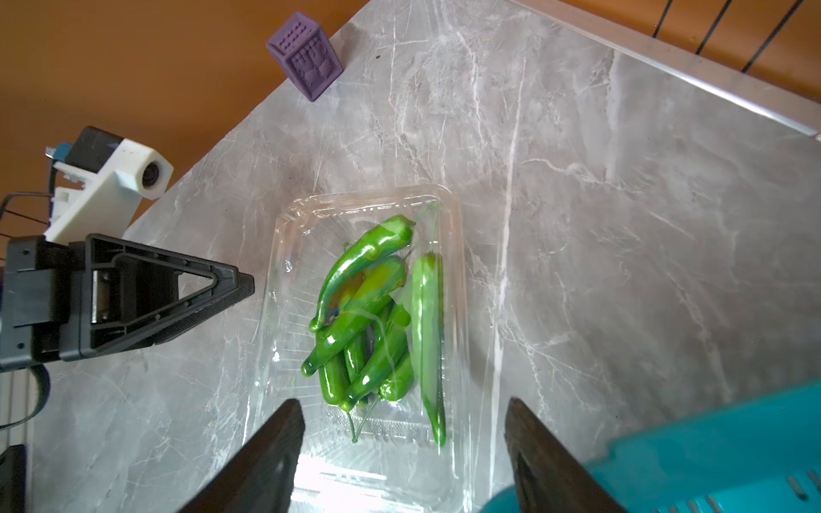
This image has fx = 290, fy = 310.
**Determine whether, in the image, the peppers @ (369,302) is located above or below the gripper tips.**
above

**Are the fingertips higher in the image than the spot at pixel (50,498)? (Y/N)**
Y

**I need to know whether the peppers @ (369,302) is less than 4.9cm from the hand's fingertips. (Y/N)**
N

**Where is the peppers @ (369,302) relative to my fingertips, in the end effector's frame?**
left by 2.4cm, down by 2.8cm, forward by 9.8cm

